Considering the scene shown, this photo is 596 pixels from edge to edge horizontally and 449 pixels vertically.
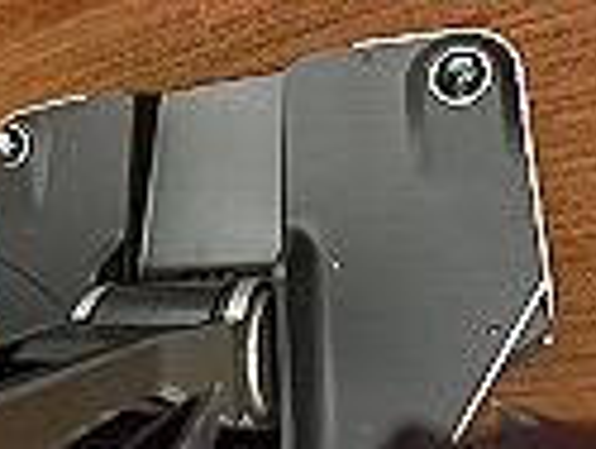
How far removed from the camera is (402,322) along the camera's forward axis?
0.40m

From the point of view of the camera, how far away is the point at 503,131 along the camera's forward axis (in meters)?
0.40

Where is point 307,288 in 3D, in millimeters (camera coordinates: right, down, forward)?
(9, 62, 415)

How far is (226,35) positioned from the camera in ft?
2.12

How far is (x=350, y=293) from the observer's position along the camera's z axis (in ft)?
1.34

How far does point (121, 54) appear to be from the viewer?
2.332 feet

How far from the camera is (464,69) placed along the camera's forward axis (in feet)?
1.33

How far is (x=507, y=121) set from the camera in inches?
15.57

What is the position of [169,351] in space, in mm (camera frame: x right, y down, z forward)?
(-76, 75, 254)

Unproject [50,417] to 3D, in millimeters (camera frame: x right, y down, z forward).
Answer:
(-105, 82, 180)

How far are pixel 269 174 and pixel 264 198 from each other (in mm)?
27

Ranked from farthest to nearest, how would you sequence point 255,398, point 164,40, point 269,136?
point 164,40 > point 269,136 > point 255,398

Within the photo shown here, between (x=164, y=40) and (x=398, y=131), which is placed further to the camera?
(x=164, y=40)

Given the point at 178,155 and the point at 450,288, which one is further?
the point at 178,155

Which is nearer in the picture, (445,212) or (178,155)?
(445,212)

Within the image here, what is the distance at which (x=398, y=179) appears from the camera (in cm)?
41.5

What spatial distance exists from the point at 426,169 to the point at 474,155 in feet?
0.14

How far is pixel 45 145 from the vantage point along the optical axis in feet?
1.78

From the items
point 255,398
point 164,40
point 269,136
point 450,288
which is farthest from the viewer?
point 164,40

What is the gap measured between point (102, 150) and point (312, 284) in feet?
1.01

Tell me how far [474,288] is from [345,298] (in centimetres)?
11.5

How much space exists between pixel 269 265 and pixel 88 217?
0.756 ft

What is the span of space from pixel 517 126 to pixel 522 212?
0.259 feet
